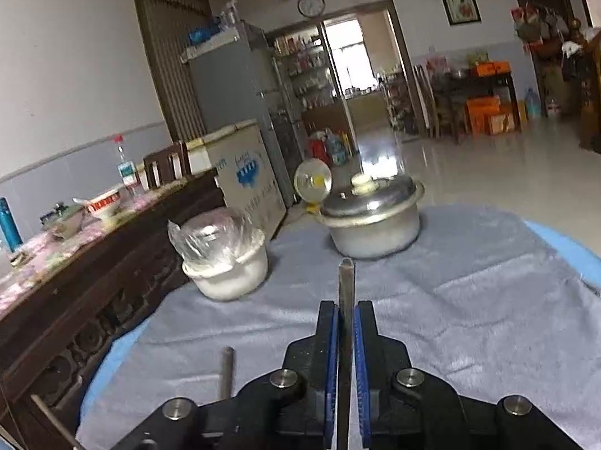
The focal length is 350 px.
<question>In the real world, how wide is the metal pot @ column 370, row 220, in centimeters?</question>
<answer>19.5 centimeters</answer>
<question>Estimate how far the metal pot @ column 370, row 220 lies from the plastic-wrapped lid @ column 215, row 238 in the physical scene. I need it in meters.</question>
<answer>0.287 meters</answer>
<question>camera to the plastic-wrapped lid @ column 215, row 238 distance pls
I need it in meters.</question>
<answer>0.609 meters</answer>
